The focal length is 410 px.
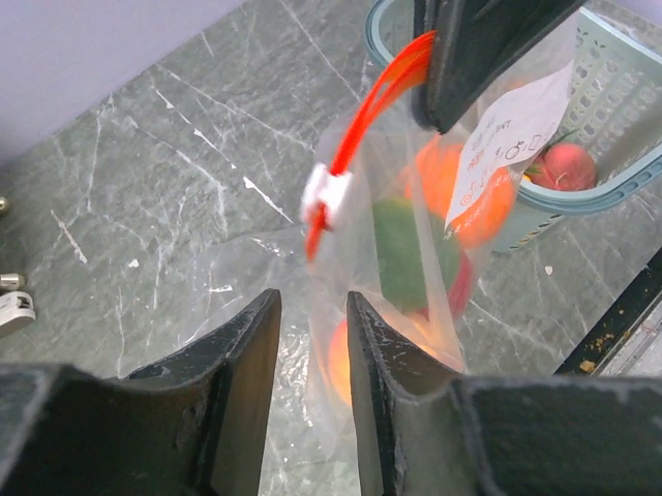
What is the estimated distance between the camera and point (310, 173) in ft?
1.78

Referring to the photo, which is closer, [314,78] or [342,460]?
[342,460]

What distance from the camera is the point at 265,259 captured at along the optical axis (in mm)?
499

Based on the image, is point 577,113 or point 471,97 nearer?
point 471,97

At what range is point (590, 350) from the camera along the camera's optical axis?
440 millimetres

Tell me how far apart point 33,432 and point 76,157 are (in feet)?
2.18

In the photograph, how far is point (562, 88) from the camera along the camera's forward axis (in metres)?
0.22

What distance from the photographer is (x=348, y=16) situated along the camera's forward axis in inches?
25.50

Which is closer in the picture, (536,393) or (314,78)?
(536,393)

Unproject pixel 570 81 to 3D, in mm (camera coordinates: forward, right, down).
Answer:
(222, 133, -94)

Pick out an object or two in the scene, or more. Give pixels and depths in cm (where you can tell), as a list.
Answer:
- red-peach fruit (564,165): 43.7 cm
- white slider (326,194)

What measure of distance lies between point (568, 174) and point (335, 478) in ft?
1.33

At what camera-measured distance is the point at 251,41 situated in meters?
0.64

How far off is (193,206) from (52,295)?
20.6 cm

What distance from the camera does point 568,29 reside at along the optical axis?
0.20 metres

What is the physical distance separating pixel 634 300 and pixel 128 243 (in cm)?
61.3

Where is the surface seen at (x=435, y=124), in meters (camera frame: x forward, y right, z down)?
(0.148, 0.039, -0.046)

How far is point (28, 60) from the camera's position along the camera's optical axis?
1.703ft
